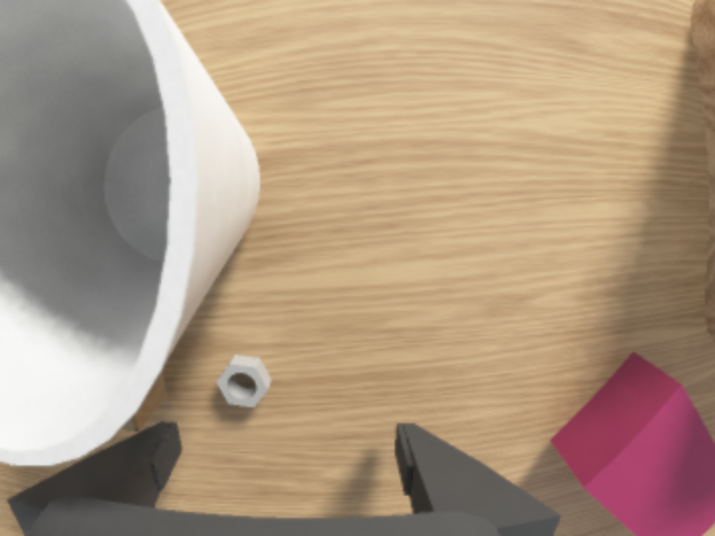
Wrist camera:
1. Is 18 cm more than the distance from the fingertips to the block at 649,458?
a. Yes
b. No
a.
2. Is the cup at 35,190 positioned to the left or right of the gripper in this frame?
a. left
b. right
a.
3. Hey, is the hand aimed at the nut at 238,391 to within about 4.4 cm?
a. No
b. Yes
b.
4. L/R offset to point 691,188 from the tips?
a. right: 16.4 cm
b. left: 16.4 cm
a.
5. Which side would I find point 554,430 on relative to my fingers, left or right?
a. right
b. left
a.
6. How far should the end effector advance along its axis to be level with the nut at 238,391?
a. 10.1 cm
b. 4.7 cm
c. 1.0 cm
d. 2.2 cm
c.
